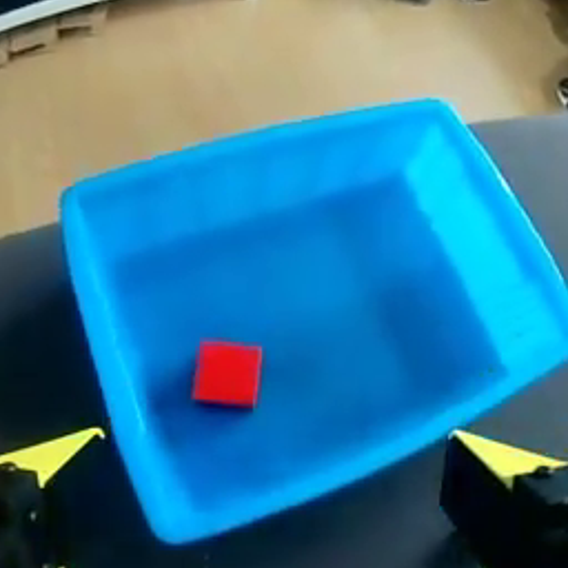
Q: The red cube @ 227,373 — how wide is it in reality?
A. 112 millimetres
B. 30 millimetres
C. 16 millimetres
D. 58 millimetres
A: B. 30 millimetres
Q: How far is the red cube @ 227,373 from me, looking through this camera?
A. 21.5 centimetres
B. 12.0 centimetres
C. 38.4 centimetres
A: A. 21.5 centimetres
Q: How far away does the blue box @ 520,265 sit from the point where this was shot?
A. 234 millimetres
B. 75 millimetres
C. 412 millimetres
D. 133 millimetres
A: A. 234 millimetres
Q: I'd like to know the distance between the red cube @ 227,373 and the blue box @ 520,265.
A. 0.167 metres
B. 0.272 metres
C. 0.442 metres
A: A. 0.167 metres
